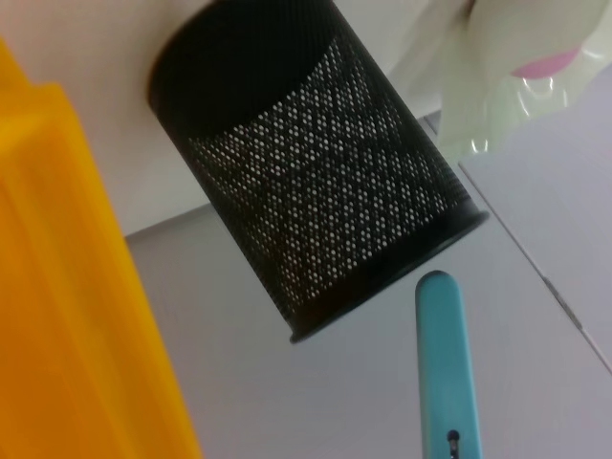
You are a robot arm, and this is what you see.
The distance between the camera and the surface at (415, 35) comes out to 12.3 inches.
The photo places the surface at (259, 368) at a depth of 14.2 inches.
From the viewpoint of this photo, the surface at (413, 258) is 7.0 inches away.
The camera is separated from the surface at (221, 62) by 7.7 inches.
